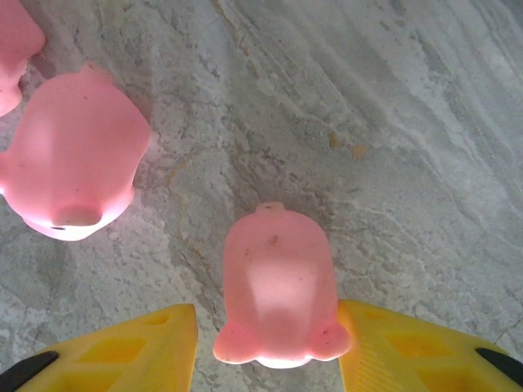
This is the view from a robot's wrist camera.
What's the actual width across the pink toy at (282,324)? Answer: approx. 29 mm
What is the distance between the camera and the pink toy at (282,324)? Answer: approx. 77 mm
